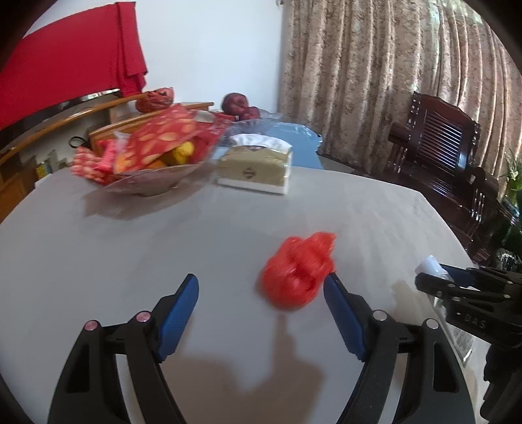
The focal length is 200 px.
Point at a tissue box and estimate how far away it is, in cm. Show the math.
Position in the image: (260, 168)
Edges: (251, 189), (257, 145)
Span in the image = √((257 - 251)² + (189 - 145)²) = 44 px
Actual span ≈ 7.3 cm
Distance from the camera = focal length · actual span / span in the image = 200 · 7.3 / 44 = 33.2 cm
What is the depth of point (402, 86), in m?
1.14
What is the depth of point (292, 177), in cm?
38.3
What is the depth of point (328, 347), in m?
0.14
